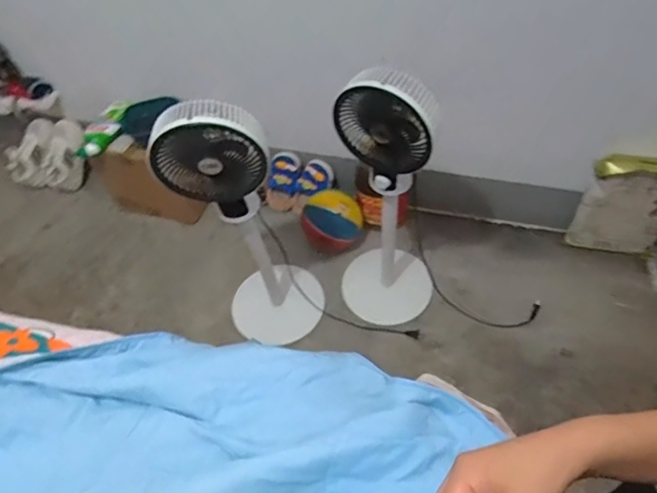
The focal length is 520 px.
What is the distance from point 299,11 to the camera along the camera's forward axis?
154.2 cm

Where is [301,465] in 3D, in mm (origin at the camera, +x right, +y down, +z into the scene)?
(-40, 333, 788)

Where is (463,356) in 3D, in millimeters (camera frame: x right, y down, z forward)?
(414, 336, 1550)

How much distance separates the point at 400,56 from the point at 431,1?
28.7 cm

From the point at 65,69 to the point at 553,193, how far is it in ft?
5.733

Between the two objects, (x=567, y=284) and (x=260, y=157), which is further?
(x=567, y=284)

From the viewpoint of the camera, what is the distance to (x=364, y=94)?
103.9cm

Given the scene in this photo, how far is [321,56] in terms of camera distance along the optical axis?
167.2 cm

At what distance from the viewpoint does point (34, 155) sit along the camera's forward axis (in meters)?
1.977

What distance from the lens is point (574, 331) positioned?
5.113 ft

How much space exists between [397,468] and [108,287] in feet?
4.450

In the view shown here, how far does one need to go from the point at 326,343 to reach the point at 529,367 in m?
0.629

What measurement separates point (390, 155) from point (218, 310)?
78.9 cm

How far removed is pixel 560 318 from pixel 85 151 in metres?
1.593

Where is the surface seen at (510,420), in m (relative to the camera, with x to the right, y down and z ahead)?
(0.524, 0.499, 1.443)

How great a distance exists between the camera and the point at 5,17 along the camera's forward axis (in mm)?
1726

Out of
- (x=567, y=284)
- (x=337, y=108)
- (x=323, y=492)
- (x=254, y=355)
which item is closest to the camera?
(x=323, y=492)

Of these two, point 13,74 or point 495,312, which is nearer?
point 495,312

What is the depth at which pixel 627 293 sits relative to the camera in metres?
1.632

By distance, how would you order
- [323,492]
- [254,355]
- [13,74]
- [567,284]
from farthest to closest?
[13,74]
[567,284]
[254,355]
[323,492]

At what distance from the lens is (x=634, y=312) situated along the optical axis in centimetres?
158.5

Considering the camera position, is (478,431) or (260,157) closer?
(478,431)

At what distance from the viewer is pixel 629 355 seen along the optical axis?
1.497 metres
